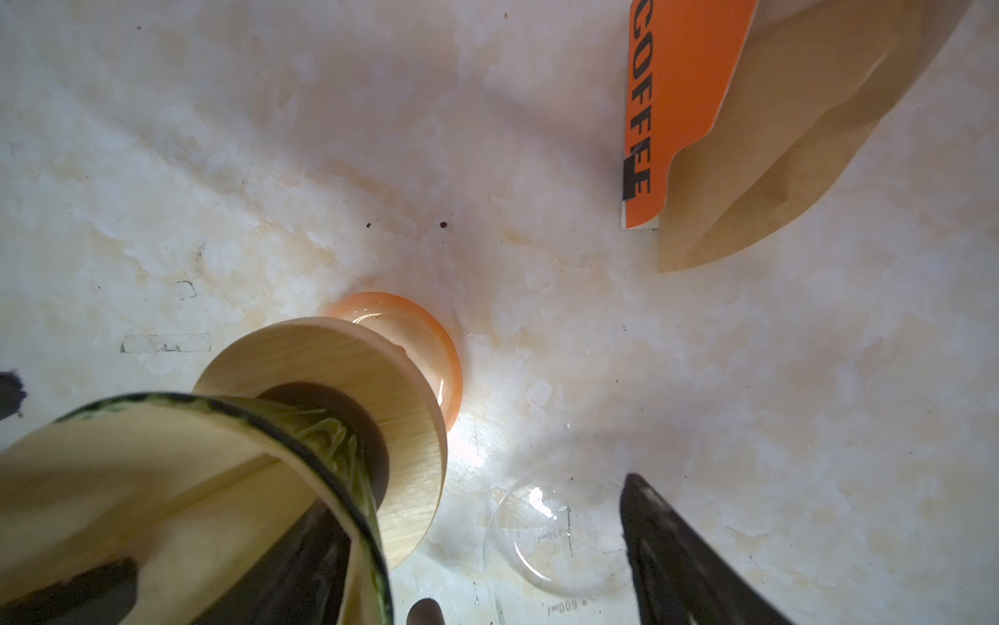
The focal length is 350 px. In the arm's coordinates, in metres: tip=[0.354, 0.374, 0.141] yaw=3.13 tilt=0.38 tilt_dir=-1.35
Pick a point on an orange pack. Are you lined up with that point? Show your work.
Orange pack: at (688, 35)
Where the gripper would land: (500, 361)
Error right in the picture ≈ 0.075 m
Error up in the picture ≈ 0.139 m
Picture right, in the arm's axes = (cos(yaw), sin(yaw)) = (cos(3.13), sin(3.13)) = (-1.000, 0.012)
Picture up, in the arm's axes = (-sin(yaw), cos(yaw)) = (-0.012, -1.000)
Move = error right × picture right + error up × picture up = 0.075 × (-1.000, 0.012) + 0.139 × (-0.012, -1.000) = (-0.077, -0.138) m
New position = tip + move = (0.354, 0.374) + (-0.077, -0.138) = (0.277, 0.236) m
Length of the move = √((-0.077)² + (-0.138)²) = 0.158 m
Lined up (within 0.02 m)? 0.158 ≥ 0.02, so no
